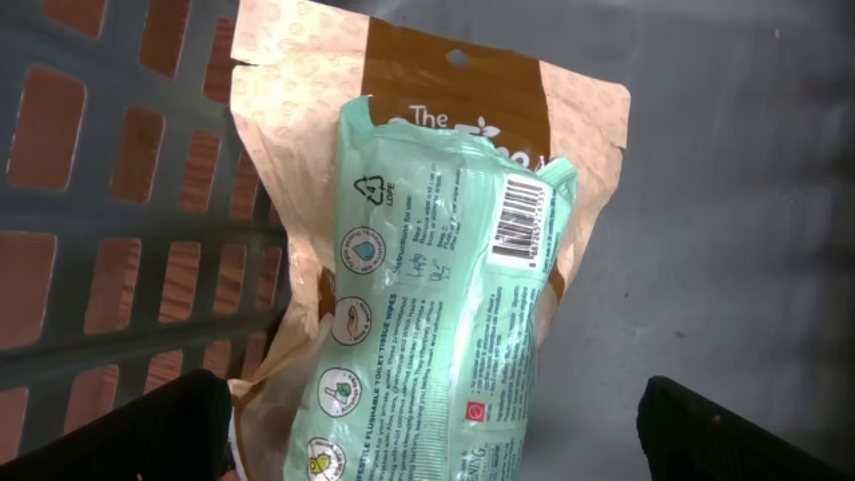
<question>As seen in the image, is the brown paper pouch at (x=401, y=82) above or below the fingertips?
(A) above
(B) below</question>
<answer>(A)</answer>
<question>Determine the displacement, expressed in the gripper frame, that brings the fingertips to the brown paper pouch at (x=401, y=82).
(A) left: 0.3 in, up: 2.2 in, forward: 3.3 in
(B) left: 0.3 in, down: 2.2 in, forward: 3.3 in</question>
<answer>(A)</answer>
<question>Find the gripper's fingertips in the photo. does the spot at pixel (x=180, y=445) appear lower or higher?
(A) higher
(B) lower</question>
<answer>(B)</answer>
